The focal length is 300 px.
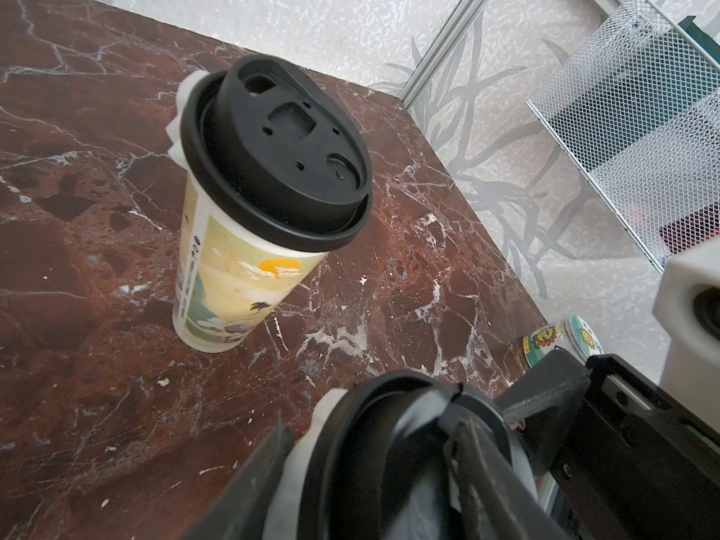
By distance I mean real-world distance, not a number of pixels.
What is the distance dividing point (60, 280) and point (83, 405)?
8.3cm

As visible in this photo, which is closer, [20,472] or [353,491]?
[353,491]

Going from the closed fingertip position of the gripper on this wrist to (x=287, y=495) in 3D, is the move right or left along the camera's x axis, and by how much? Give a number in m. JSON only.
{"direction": "left", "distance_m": 0.021}

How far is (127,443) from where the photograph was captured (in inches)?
7.68

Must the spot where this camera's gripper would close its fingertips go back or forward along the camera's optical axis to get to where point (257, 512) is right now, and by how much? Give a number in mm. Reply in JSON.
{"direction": "back", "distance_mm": 34}

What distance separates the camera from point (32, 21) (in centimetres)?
30.3

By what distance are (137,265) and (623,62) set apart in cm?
68.4

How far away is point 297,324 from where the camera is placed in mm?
298

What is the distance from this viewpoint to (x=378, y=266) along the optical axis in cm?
40.3

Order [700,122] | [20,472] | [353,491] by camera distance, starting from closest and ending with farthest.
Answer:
[353,491] < [20,472] < [700,122]

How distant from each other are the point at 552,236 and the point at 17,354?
0.773 metres

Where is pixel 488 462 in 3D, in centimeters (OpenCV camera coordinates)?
(3.0, 4.2, 7.0)

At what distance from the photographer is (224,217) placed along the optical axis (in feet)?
0.409

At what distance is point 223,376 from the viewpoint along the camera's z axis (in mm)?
242

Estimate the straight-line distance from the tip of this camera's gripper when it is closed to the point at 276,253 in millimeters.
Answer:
81

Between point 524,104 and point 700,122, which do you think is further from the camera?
point 524,104

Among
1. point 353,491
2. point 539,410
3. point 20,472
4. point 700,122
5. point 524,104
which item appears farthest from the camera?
point 524,104

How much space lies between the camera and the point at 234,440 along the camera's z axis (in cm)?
22.5

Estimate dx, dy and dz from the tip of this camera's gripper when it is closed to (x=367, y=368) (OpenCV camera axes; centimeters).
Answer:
(0.4, 4.6, 22.2)

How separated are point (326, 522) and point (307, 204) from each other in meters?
0.094

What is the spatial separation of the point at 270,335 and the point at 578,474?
9.23 inches

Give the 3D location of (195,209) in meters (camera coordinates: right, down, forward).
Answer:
(-0.071, -0.024, 0.135)

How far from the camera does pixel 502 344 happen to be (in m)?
0.474

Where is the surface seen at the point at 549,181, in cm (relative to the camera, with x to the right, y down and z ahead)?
(40.0, -17.5, 62.0)

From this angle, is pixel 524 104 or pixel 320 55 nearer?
pixel 320 55

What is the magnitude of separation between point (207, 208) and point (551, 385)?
17.1 centimetres

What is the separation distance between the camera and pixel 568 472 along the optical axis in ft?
0.507
